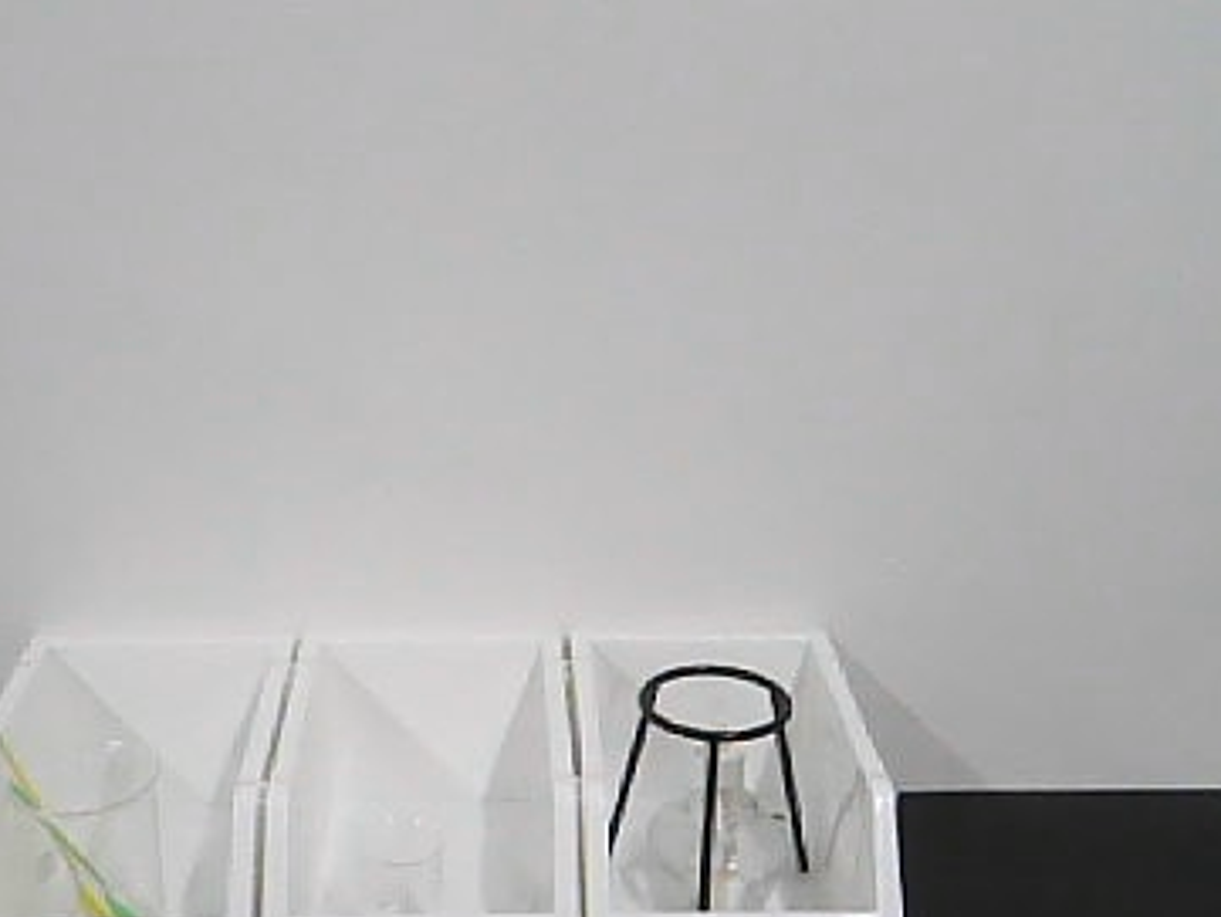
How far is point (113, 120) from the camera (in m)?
0.868
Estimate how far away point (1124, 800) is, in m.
1.049
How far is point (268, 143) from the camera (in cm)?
87.3
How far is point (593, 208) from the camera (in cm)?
89.2
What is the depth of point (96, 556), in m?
0.960
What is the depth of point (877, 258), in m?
0.905
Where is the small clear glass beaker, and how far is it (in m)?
(390, 888), 0.928 m
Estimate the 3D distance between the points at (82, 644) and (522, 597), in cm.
25.9
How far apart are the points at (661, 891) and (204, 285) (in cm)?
41.8
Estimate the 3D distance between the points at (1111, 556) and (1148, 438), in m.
0.072
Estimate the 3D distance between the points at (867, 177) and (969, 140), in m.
0.057
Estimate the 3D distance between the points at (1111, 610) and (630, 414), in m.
0.317
